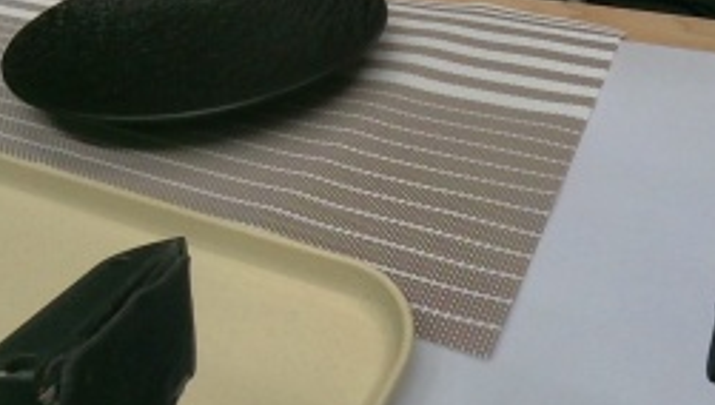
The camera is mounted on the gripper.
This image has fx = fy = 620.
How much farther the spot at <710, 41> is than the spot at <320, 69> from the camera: 8 cm.
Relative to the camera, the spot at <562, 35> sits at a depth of 37 cm.
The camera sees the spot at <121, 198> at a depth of 25 cm.
